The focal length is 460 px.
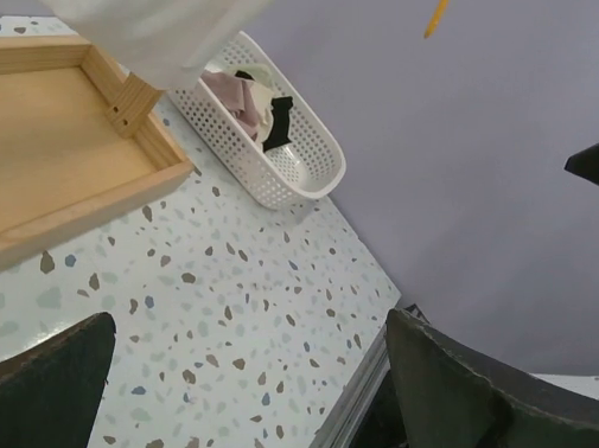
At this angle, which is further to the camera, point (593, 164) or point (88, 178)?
point (88, 178)

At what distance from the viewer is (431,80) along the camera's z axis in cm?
80.7

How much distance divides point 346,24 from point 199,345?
612 mm

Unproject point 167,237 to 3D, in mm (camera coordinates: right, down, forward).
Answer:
(-176, 18, 608)

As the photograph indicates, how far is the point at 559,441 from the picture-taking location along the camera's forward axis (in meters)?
0.062

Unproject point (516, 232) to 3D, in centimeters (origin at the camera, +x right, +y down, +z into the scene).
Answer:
(38.0, 1.6, 82.7)

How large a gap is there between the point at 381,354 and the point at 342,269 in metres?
0.167

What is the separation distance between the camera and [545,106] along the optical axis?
745mm

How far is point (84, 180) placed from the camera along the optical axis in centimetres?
55.6

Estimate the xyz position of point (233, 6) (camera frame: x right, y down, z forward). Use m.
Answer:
(-0.054, -0.176, 0.376)

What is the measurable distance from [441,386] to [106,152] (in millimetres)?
594

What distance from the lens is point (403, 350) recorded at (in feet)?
0.422

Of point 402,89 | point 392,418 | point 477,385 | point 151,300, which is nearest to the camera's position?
point 477,385

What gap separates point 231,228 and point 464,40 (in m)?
0.480

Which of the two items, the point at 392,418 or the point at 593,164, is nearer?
the point at 593,164

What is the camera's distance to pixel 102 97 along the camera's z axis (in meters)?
0.650

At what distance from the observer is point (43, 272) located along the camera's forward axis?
46.8 cm

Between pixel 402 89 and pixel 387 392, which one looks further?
pixel 402 89

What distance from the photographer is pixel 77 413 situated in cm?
11.3

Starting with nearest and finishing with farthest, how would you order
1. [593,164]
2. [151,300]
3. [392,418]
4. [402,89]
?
[593,164], [151,300], [392,418], [402,89]

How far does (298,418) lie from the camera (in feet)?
1.980

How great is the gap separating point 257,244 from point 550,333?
0.568 meters

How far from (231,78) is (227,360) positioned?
0.430 meters
